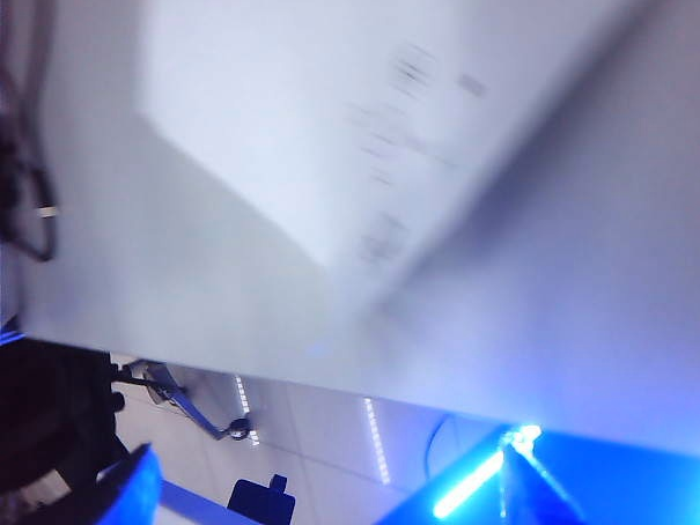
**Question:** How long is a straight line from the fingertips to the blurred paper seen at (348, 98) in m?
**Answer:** 0.120 metres

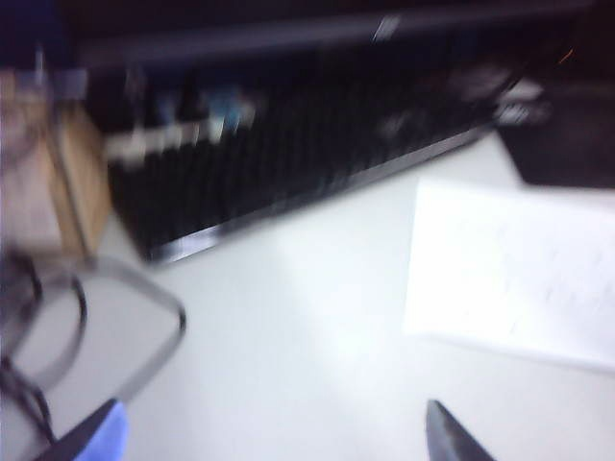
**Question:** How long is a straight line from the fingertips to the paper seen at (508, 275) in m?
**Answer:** 0.345 metres

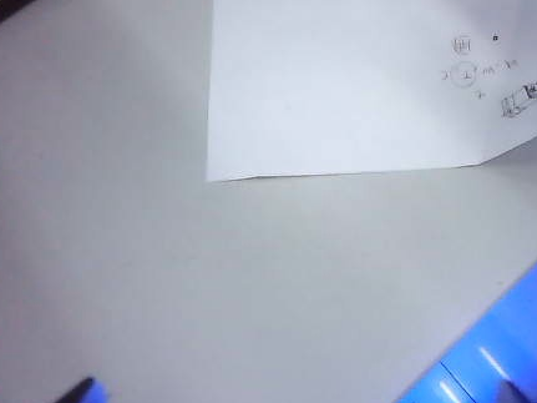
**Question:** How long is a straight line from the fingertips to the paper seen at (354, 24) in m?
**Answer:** 0.279 metres

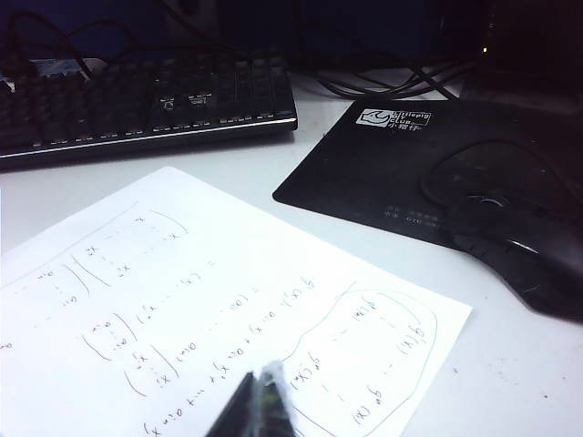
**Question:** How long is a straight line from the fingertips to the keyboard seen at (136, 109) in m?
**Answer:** 0.366 metres

